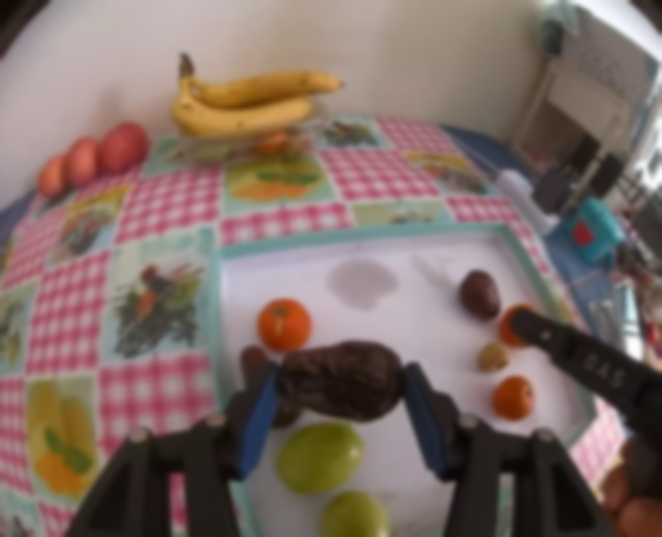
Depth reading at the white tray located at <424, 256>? Approx. 0.249 m.
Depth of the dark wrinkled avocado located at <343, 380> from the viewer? Approx. 0.108 m.
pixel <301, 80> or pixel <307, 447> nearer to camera Pixel <307, 447>.
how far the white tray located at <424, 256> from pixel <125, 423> Approx. 0.292 m.
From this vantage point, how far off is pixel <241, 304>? Approx. 0.200 m.
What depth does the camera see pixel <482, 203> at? Approx. 0.310 m.
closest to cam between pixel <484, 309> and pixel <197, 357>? Pixel <197, 357>.
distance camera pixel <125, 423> Approx. 0.134 m.
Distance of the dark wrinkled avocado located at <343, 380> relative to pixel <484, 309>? Approx. 0.155 m.
